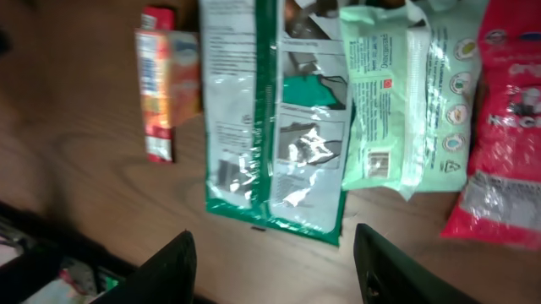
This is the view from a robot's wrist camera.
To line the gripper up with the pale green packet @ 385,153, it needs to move 8.1 cm right.
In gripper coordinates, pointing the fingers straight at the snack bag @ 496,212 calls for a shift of 14.1 cm right and 3.3 cm down.
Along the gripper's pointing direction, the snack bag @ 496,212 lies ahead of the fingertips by 6.6 cm.
